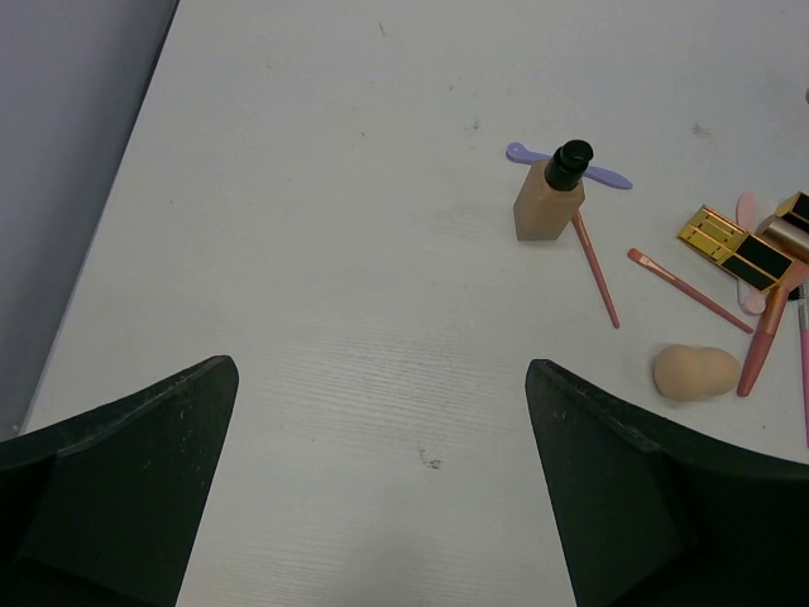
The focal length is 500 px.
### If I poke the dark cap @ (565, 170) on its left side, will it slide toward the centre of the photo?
No.

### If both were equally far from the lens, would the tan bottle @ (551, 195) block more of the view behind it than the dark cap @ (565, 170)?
Yes.

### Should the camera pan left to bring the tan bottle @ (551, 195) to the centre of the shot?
No.

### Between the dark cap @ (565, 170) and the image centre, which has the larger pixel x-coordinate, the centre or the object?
The object.

